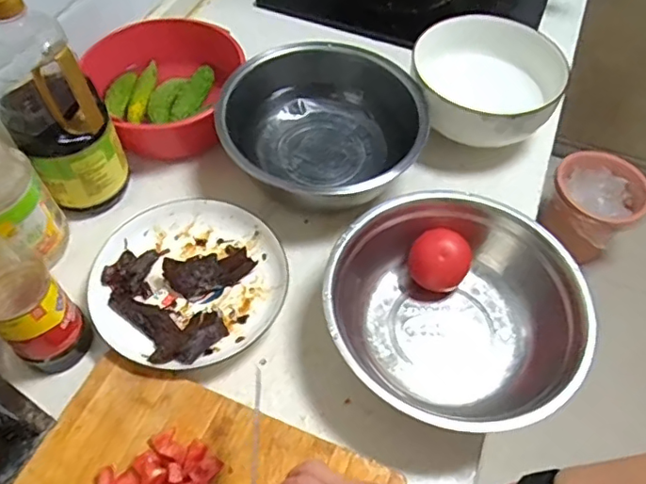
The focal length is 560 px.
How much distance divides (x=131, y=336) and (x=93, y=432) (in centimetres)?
9.6

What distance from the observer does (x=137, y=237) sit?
2.041 feet

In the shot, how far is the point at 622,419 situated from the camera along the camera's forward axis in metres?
1.503

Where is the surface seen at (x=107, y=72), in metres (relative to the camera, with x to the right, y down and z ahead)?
(-0.306, -0.240, 0.789)

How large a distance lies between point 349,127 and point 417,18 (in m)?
0.310

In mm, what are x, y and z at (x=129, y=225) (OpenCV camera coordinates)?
(-216, -18, 619)

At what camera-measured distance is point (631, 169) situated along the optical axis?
57.82 inches

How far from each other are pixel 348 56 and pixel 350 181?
165mm

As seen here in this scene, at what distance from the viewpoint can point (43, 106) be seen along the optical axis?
0.545m

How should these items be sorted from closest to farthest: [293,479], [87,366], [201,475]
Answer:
[293,479], [201,475], [87,366]

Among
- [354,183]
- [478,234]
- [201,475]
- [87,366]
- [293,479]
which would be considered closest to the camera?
[293,479]

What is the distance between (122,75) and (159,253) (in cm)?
29.4

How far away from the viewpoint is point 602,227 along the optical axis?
1.393 m

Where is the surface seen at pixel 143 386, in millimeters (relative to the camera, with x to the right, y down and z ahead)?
(-171, 138, 529)

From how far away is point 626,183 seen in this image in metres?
1.456

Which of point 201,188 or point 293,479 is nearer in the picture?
point 293,479

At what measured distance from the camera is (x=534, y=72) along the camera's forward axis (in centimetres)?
73.9

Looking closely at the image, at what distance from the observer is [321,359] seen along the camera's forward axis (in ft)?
1.848

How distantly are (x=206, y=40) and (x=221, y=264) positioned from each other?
0.339 m

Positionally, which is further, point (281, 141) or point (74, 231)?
point (281, 141)

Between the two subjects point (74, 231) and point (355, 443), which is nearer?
point (355, 443)

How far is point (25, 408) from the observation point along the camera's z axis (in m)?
0.465

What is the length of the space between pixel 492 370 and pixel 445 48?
1.520 ft
